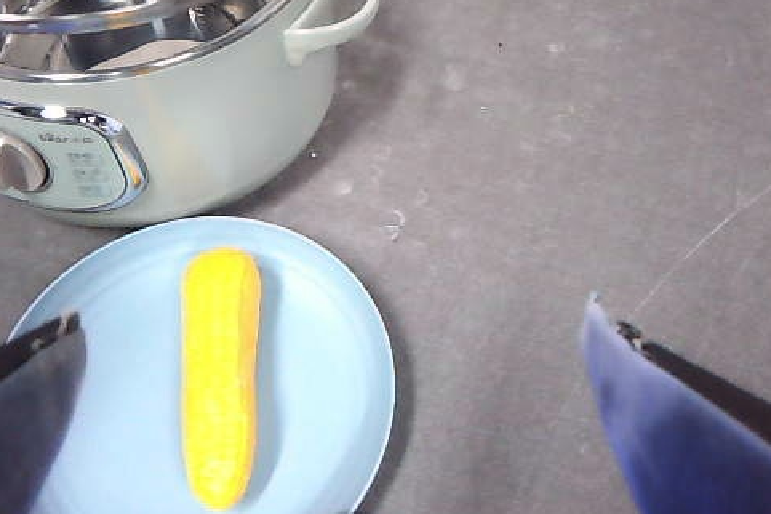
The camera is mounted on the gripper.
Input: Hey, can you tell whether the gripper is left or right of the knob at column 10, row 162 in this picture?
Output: right
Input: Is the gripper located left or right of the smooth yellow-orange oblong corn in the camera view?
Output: right
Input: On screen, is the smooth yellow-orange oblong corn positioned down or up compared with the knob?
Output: down
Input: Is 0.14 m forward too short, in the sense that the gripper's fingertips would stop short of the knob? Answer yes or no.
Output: Yes
